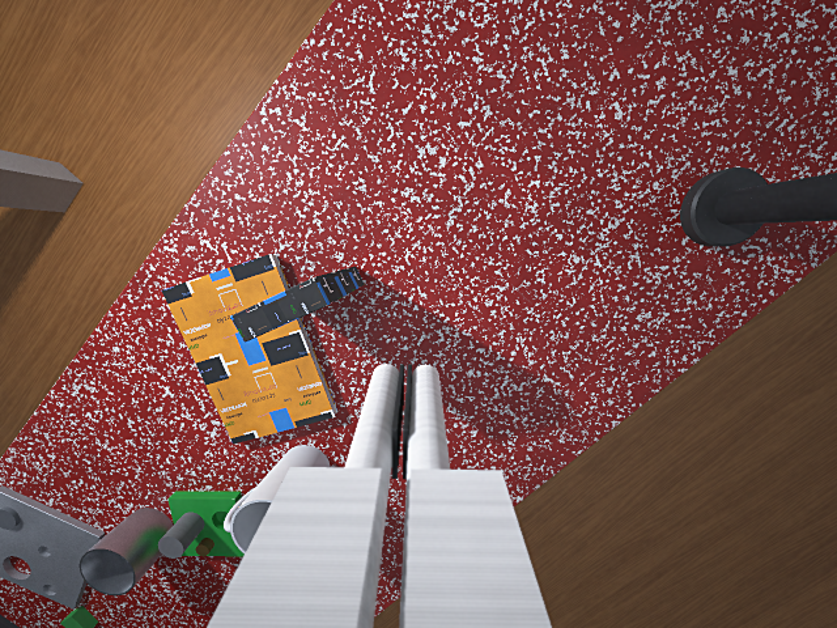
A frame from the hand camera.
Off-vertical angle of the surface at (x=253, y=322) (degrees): 90 deg
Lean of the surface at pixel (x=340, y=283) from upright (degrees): 0 deg
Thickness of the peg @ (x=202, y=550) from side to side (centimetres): 2 centimeters
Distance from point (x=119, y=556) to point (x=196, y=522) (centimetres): 15 centimeters
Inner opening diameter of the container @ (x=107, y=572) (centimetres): 8 centimeters
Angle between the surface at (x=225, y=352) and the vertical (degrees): 90 deg
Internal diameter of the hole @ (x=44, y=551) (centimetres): 2 centimeters
